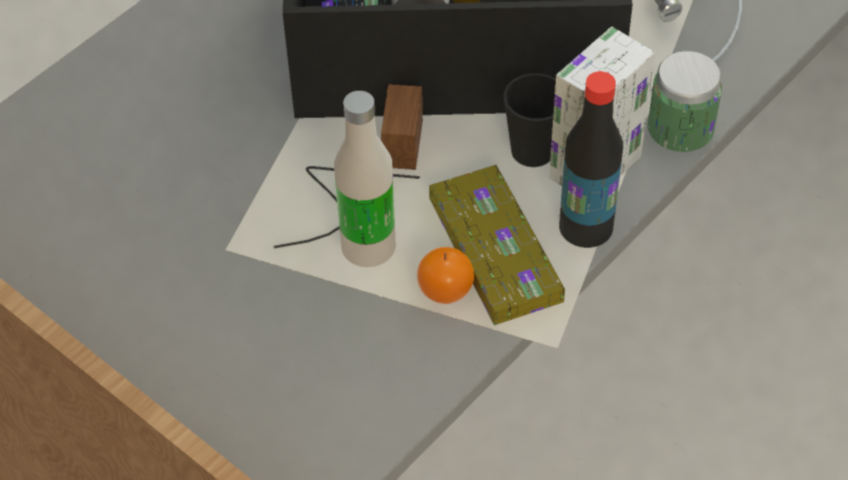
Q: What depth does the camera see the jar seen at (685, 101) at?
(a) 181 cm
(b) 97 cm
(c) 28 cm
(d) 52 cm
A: (a)
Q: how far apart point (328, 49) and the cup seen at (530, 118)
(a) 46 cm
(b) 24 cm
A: (b)
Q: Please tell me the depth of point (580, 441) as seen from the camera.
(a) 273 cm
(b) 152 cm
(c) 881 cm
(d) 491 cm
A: (a)
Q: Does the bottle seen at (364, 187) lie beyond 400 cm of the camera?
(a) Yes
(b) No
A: (b)
